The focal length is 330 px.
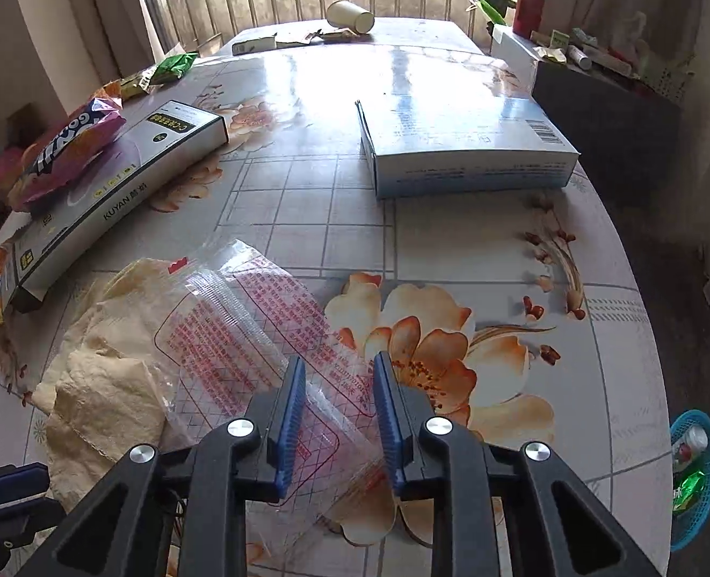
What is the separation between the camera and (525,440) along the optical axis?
112 millimetres

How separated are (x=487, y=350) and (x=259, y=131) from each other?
0.738ft

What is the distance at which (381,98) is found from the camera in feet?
0.631

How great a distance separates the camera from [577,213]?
17.6cm

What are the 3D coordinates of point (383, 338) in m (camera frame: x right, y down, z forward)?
(0.012, 0.022, 0.141)

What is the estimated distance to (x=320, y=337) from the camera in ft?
0.450

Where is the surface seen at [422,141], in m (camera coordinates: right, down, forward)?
(0.037, -0.079, 0.163)

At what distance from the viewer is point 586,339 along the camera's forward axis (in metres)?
0.133

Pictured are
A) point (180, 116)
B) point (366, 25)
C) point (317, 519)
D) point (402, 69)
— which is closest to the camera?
point (317, 519)

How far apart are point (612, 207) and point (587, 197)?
993mm

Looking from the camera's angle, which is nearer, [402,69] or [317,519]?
[317,519]

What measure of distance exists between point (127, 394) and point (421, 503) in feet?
0.423

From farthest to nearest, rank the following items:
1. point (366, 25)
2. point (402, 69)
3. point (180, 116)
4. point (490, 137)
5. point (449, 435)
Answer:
point (366, 25), point (402, 69), point (180, 116), point (490, 137), point (449, 435)

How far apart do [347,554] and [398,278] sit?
12.4cm

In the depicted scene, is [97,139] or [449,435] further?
[97,139]

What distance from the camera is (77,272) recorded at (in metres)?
0.168

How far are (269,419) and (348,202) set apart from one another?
134 millimetres

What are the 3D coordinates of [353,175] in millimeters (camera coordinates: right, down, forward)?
(-1, -70, 198)

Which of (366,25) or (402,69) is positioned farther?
(366,25)

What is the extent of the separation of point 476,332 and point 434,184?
0.285ft

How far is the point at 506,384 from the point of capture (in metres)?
0.126

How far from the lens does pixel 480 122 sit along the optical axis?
173mm

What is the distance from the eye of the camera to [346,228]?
0.175 m
